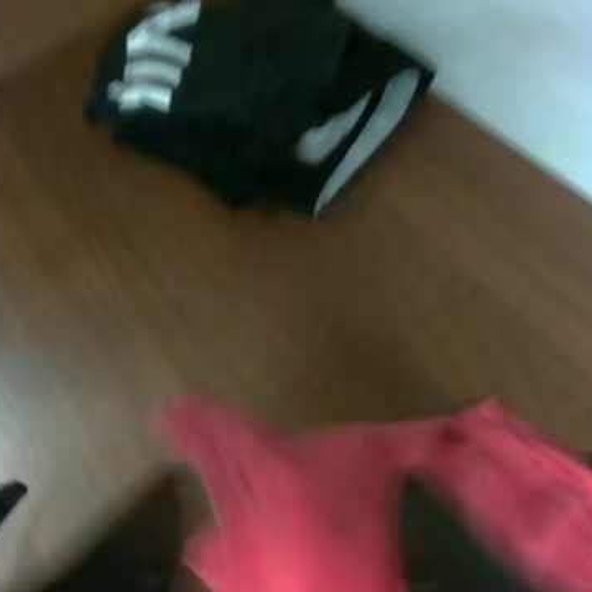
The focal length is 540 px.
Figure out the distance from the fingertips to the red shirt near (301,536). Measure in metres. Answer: 0.35
